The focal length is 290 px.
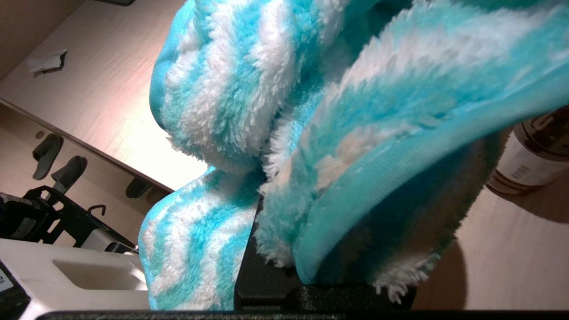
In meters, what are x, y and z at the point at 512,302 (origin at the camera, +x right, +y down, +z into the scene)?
(0.221, 0.136, 0.275)

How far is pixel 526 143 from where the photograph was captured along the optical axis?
247mm

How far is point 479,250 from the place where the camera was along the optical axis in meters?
0.30

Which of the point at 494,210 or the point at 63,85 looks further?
the point at 63,85

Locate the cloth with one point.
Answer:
[267, 89]

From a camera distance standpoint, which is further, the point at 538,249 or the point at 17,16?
the point at 17,16

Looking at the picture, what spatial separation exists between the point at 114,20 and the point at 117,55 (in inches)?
5.47

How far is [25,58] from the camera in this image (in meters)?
0.68

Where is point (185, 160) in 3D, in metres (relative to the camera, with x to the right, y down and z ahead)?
(-0.153, -0.001, 0.440)

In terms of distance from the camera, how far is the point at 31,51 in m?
0.68

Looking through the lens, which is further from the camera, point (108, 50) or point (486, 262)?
point (108, 50)

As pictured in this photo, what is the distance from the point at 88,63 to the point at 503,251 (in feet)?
2.62

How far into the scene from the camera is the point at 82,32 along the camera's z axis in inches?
27.29

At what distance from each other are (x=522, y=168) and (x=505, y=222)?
0.07 meters

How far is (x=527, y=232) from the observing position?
0.30m

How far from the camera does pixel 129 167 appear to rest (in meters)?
0.46

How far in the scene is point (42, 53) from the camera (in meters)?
0.70

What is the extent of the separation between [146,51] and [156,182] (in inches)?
12.49
